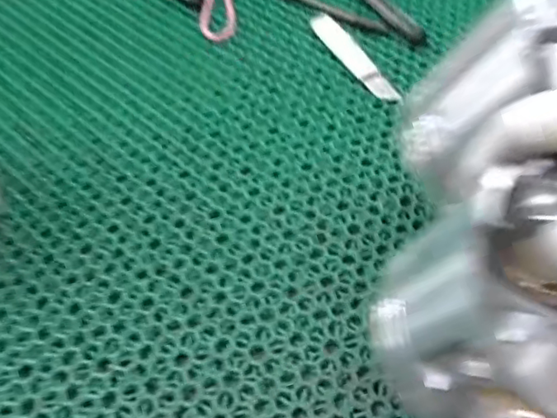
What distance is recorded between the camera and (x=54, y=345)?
332 millimetres

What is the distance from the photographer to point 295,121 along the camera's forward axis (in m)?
0.434

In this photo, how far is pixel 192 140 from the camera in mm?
425

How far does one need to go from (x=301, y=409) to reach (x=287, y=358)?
0.030m

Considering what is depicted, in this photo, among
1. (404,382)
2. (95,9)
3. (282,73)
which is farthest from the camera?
(95,9)

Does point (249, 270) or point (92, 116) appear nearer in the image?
point (249, 270)

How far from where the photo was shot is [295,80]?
460mm

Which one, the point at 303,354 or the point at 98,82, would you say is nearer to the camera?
the point at 303,354

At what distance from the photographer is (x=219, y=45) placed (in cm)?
48.9

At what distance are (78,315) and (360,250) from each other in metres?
0.174

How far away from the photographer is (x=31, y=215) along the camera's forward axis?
0.390 meters

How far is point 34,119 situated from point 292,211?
0.684ft

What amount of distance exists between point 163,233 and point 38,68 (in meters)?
0.197

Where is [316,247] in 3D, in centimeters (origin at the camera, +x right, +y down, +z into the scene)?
(2.5, 2.5, 36.4)

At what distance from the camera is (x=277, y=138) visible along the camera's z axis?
42.5 cm

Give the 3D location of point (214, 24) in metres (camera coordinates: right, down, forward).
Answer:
(-0.052, -0.153, 0.502)

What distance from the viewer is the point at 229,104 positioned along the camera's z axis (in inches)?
17.60

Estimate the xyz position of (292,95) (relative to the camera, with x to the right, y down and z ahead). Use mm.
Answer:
(12, -86, 450)

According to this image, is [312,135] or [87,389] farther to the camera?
[312,135]

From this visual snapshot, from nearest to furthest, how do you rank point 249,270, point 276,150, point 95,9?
point 249,270
point 276,150
point 95,9

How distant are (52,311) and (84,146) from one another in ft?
0.433

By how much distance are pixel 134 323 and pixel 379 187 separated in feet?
0.594

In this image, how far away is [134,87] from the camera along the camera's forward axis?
0.465 metres
